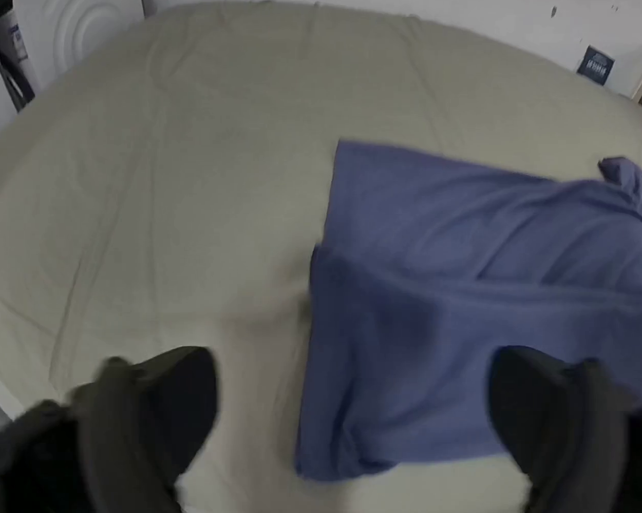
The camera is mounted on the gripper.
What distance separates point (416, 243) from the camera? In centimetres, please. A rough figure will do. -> 26 cm.
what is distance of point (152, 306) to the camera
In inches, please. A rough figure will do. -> 9 in.
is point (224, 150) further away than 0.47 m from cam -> No.
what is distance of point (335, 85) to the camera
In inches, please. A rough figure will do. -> 16 in.
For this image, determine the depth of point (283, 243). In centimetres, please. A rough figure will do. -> 26 cm.
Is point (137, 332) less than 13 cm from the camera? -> No.
